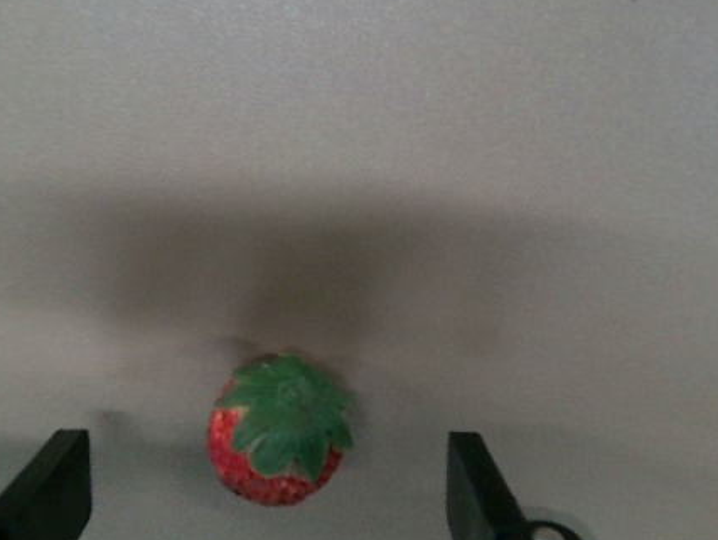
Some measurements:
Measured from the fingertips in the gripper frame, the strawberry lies 4 millimeters right, 14 millimeters up and 24 millimeters back.
